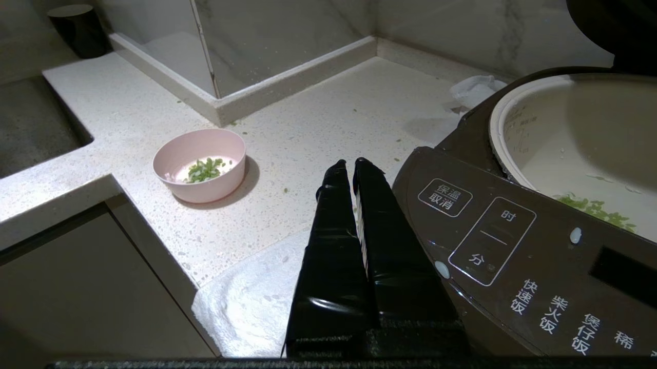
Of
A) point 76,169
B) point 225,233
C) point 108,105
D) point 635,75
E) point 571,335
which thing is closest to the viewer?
point 571,335

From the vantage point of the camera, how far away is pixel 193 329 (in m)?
0.83

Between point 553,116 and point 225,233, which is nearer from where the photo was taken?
point 553,116

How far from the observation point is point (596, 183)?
1.102ft

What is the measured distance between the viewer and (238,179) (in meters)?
0.43

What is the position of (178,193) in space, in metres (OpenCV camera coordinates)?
(-0.195, 0.005, 0.420)

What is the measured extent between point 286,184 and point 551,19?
1.584 ft

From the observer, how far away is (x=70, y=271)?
524 millimetres

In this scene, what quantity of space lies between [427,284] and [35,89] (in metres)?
0.97

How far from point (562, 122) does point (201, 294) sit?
403mm

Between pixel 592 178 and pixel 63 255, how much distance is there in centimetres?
71.7

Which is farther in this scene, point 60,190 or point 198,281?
point 60,190

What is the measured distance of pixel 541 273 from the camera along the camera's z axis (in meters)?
0.13

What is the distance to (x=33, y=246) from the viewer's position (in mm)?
464

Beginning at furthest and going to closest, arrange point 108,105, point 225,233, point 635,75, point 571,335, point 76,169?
point 108,105
point 76,169
point 225,233
point 635,75
point 571,335

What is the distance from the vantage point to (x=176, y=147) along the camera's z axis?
1.520 feet

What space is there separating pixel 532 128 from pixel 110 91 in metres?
0.73

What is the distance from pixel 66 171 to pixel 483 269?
1.886ft

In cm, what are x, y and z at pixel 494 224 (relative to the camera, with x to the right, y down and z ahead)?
(7.6, 1.6, 15.1)

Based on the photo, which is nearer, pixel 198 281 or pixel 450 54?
pixel 198 281

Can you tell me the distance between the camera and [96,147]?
52.0cm

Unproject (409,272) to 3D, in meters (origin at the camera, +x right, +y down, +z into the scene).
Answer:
(0.019, 0.020, 0.080)

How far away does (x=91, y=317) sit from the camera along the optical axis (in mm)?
600
